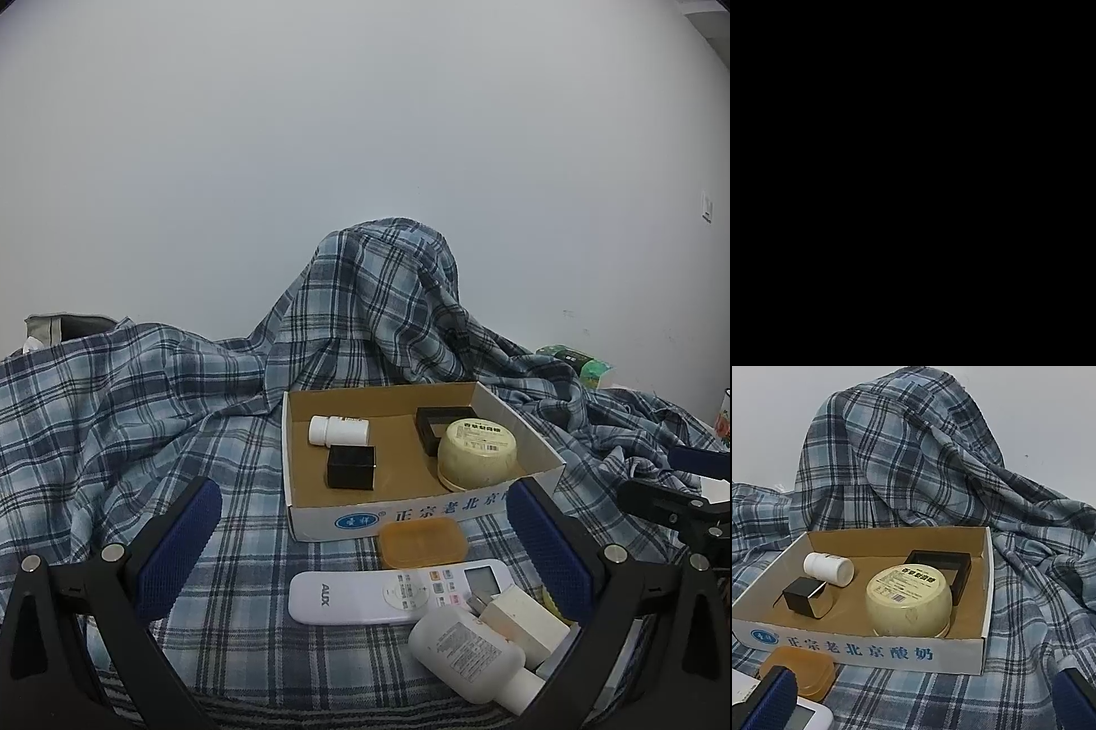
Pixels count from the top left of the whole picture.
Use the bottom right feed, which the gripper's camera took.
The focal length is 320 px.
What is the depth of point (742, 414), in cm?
48.4
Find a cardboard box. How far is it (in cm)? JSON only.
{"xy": [978, 648], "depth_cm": 21.6}
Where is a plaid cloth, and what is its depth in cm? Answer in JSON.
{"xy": [1028, 524], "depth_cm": 35.1}
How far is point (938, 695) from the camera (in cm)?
22.3
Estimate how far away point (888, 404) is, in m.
0.319
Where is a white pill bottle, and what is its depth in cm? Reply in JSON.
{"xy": [829, 568], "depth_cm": 34.4}
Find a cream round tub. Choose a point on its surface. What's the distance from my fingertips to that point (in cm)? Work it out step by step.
Where the fingertips would meet: pixel (924, 666), depth ≈ 12.9 cm
Cream round tub: pixel (909, 606), depth ≈ 23.7 cm
Forward = object depth - fingertip depth = 23.7 - 12.9 = 10.8 cm
Right of the fingertips ≈ -1.0 cm
Down from the fingertips ≈ -1.6 cm
Distance = √(forward² + right² + down²) = √(10.8² + (-1.0)² + (-1.6)²) = 11.0 cm
